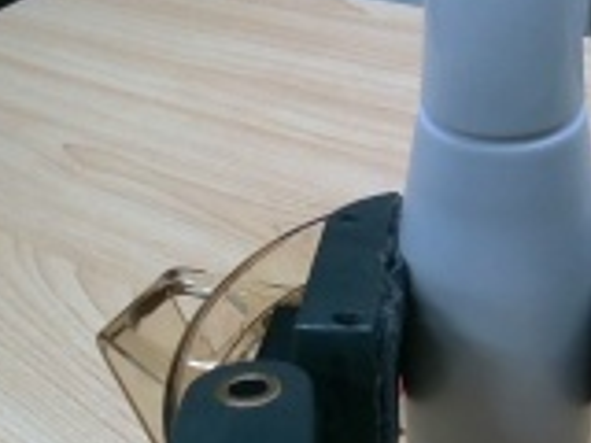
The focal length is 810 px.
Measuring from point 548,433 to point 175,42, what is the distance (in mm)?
389

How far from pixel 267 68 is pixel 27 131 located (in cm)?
11.6

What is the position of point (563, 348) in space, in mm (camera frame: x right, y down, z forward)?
(30, 14, 87)

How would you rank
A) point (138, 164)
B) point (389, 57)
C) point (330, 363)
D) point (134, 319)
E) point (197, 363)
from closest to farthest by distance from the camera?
point (330, 363)
point (197, 363)
point (134, 319)
point (138, 164)
point (389, 57)

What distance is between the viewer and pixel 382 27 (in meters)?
0.425

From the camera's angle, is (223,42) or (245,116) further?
(223,42)

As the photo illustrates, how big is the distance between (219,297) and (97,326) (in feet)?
0.543

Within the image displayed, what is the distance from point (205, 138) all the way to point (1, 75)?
0.145 m

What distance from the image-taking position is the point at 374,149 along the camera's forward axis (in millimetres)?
339

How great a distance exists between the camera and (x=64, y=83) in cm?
43.2

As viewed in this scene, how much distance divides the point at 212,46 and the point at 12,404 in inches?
9.19

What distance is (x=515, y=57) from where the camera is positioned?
7.5 centimetres

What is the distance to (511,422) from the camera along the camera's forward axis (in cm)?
9.0

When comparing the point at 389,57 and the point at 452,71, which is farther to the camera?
the point at 389,57

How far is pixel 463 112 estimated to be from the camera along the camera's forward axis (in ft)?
0.258

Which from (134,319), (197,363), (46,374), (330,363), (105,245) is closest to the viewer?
(330,363)

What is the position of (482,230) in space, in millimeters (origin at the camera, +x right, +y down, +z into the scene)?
(19, 1, 82)

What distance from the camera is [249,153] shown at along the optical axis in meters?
0.354

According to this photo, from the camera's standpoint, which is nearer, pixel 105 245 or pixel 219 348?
pixel 219 348

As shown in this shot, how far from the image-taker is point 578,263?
0.084 m

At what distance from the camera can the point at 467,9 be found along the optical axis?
7.5cm

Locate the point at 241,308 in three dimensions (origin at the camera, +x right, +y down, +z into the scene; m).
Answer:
(-0.008, 0.014, 0.132)
